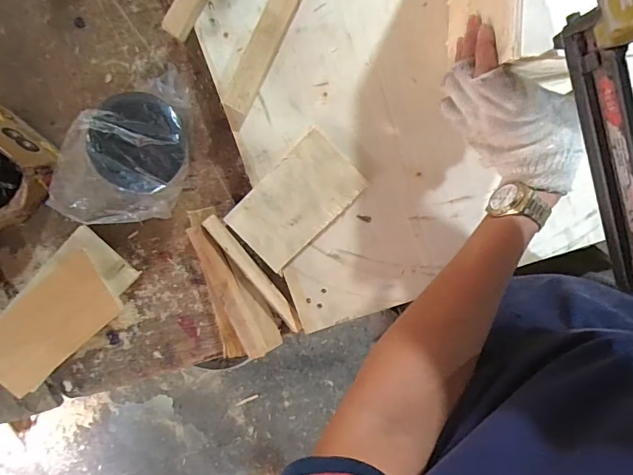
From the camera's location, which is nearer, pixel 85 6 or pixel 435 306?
pixel 435 306

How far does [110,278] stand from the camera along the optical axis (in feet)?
1.733

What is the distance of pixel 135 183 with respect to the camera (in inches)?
17.97

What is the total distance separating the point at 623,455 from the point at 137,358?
0.549 m

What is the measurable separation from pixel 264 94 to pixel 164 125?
0.377 feet

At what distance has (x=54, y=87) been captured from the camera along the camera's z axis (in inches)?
20.12

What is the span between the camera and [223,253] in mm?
521

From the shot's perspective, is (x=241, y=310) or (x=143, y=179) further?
(x=241, y=310)

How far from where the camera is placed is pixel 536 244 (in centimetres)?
50.4

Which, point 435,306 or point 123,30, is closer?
point 435,306

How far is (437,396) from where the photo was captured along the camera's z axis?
33.5cm

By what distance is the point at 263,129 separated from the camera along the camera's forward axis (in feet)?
1.617

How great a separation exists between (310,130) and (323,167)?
4.4cm

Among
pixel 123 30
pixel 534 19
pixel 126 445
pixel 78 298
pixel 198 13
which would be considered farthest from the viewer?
pixel 126 445

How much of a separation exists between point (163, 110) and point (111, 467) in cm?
144.5

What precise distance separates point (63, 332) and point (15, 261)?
0.365ft

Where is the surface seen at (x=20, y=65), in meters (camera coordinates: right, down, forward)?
(-0.348, -0.202, 0.507)

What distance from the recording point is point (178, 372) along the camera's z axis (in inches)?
54.06

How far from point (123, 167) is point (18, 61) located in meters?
0.199

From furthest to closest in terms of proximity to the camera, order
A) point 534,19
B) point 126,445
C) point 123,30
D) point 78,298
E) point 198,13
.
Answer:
point 126,445, point 78,298, point 123,30, point 198,13, point 534,19

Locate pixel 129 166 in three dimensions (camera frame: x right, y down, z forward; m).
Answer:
(-0.202, -0.076, 0.461)

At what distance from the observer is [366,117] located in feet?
1.598

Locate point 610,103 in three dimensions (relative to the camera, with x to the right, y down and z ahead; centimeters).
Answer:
(19.2, -8.7, 27.4)
